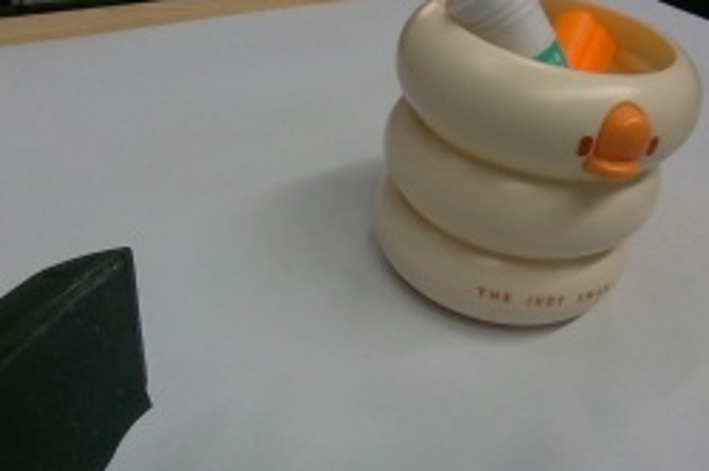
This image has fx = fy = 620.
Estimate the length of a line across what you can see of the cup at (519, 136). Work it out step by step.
Real size: about 12.7 cm
Endpoints: (440, 301), (586, 0)
Size in pixels = sqrt((586 - 440)^2 + (301 - 0)^2) = 335 px
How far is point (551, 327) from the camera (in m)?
0.237
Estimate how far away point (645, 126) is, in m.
0.174
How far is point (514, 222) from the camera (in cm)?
19.7
